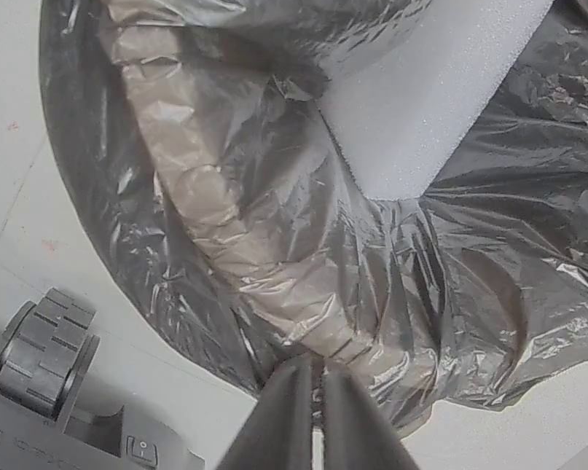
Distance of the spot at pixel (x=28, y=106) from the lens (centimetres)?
approximately 27.5 centimetres

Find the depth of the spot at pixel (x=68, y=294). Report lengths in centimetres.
approximately 37.5 centimetres

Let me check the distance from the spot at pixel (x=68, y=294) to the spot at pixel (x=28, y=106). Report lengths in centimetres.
approximately 20.0 centimetres

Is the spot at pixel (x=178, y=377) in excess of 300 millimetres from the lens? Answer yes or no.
yes

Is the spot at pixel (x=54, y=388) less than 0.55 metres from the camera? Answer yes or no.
yes

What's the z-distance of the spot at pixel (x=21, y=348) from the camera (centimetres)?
approximately 27.1 centimetres

